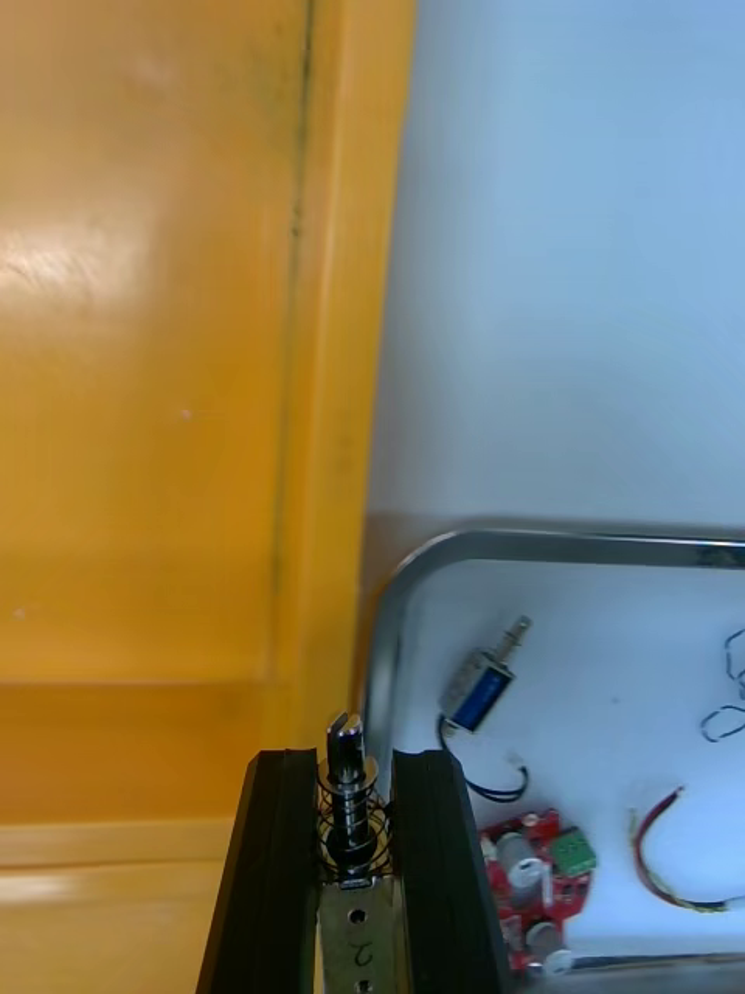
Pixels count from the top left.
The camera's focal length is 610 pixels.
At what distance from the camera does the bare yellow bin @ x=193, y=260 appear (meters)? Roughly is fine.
0.20 m
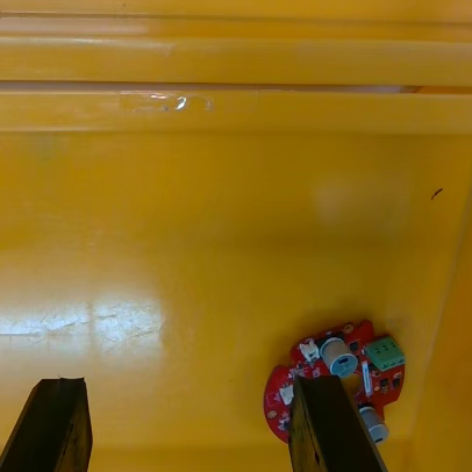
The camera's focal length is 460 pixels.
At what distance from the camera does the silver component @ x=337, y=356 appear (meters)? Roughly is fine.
0.25 m
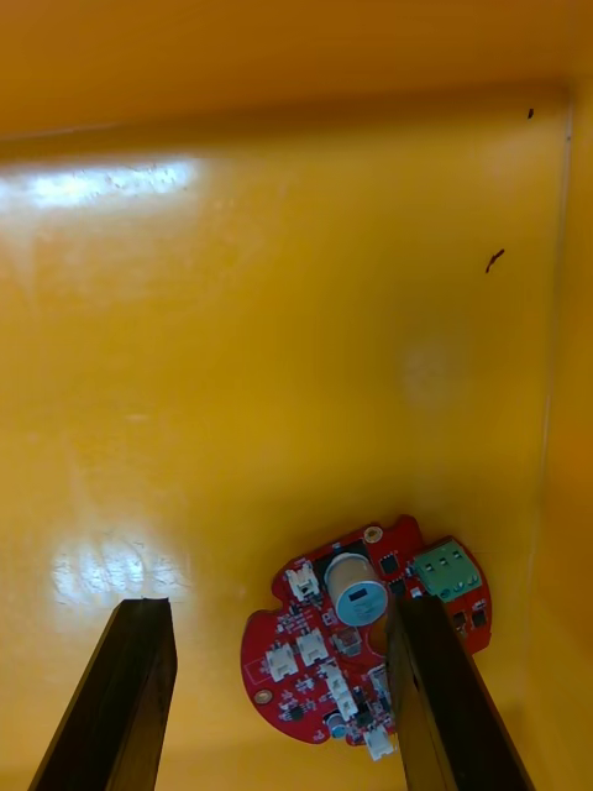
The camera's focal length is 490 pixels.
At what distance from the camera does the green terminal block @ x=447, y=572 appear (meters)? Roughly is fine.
0.15 m
